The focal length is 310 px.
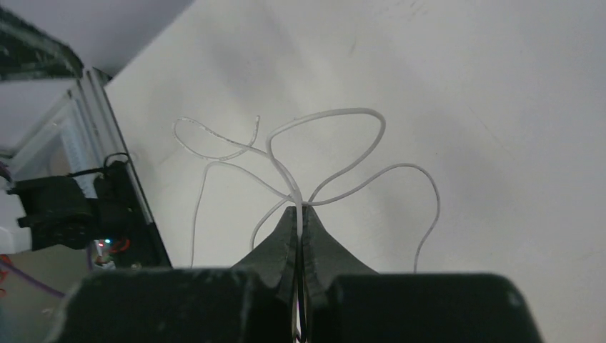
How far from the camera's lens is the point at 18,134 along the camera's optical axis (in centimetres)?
62.9

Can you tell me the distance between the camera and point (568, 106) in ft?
1.019

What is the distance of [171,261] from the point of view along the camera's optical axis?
46.0 cm

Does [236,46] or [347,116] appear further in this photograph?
[236,46]

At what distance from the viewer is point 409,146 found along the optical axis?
1.182 feet

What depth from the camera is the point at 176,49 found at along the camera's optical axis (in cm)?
51.7

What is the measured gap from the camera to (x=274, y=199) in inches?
16.27

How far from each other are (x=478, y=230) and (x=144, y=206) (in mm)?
473

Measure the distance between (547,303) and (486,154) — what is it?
0.508 feet

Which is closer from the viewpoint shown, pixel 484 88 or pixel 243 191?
pixel 484 88

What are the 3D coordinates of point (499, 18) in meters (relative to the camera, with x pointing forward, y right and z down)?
(0.345, 0.222, -0.176)

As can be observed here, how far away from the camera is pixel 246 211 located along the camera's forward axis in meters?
0.425

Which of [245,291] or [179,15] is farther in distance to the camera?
[179,15]

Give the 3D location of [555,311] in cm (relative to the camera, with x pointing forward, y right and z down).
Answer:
(29.2, 24.1, 13.1)

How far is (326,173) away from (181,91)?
284mm

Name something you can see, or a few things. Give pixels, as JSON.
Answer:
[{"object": "white cables", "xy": [343, 143]}]

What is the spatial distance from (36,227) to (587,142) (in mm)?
625

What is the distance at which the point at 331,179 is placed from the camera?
38.7 cm
